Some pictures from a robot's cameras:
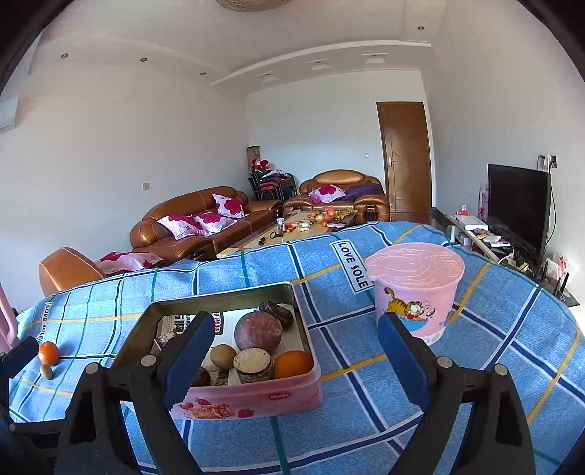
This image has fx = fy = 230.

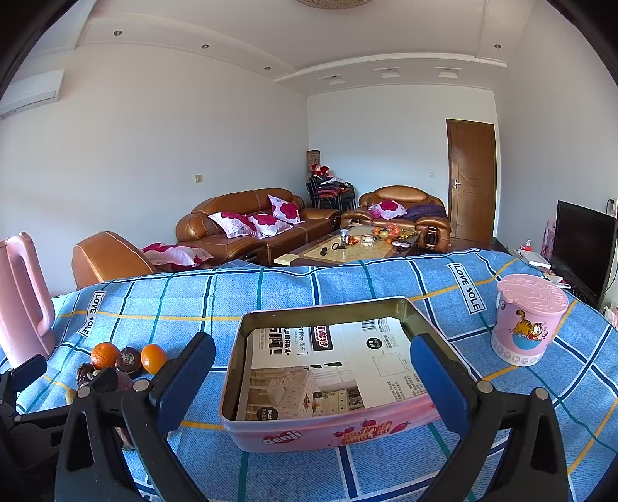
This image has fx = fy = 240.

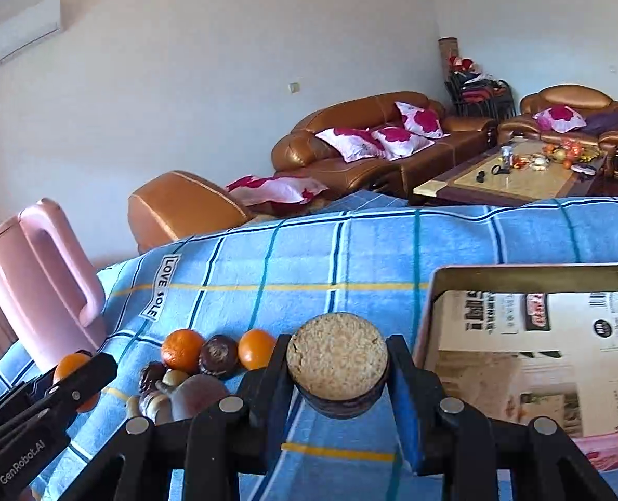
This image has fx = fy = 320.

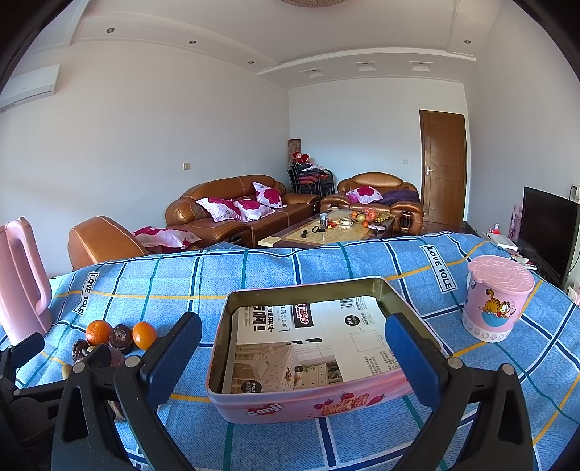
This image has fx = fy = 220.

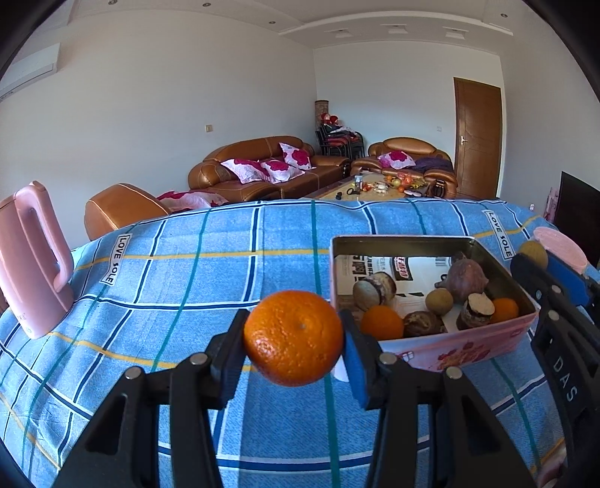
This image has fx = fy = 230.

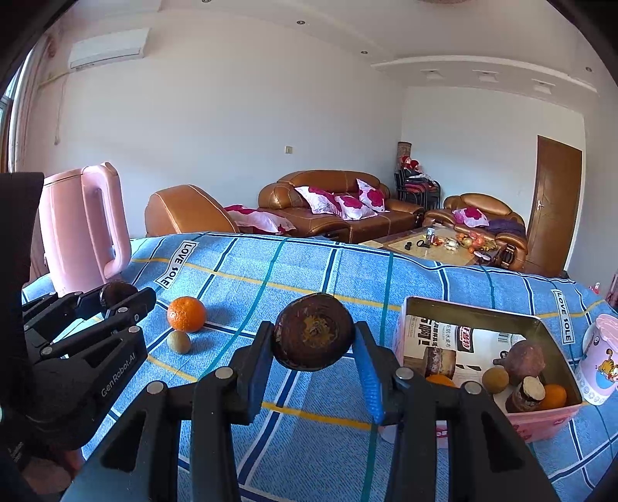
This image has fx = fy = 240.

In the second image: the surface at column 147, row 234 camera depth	1.994 metres
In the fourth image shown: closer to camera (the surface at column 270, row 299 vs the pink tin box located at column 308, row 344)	the pink tin box located at column 308, row 344
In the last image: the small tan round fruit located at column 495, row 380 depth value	0.155 metres
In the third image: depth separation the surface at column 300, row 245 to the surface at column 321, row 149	1.985 metres
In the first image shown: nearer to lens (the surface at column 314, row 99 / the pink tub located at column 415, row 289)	the pink tub located at column 415, row 289
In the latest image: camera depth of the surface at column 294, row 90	2.289 metres
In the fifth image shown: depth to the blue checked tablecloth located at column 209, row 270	0.281 metres
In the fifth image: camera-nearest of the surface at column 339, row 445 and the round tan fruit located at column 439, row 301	the surface at column 339, row 445
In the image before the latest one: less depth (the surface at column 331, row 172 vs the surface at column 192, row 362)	the surface at column 192, row 362
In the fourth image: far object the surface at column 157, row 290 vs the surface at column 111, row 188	the surface at column 111, row 188
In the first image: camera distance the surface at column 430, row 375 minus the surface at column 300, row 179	-4.164 metres
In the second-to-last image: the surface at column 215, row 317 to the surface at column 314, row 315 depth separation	0.129 metres
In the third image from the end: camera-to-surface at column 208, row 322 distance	0.279 metres
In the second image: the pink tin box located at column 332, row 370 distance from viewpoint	0.235 metres
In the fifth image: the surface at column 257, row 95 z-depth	2.681 metres
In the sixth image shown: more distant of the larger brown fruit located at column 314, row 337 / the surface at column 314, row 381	the surface at column 314, row 381
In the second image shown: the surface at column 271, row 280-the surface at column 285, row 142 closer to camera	the surface at column 271, row 280
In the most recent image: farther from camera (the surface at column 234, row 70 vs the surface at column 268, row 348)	the surface at column 234, row 70
